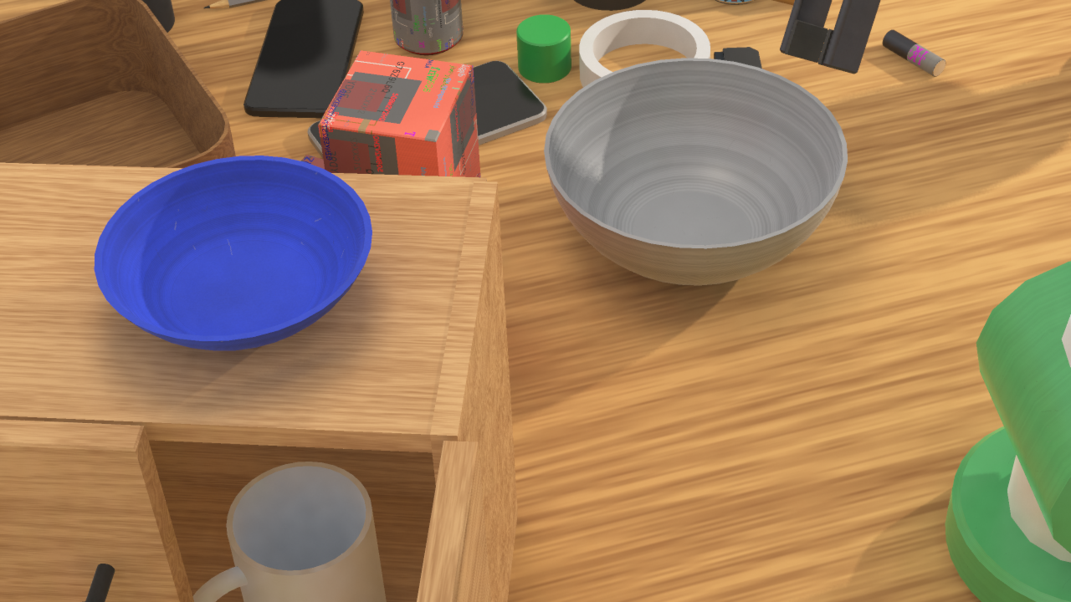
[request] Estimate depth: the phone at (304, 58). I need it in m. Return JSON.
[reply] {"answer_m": 1.279}
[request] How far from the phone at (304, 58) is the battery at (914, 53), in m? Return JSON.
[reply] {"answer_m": 0.451}
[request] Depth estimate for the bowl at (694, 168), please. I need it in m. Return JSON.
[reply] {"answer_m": 1.168}
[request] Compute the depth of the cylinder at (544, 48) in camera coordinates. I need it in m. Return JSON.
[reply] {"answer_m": 1.238}
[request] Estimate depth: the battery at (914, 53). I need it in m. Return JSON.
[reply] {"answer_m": 1.254}
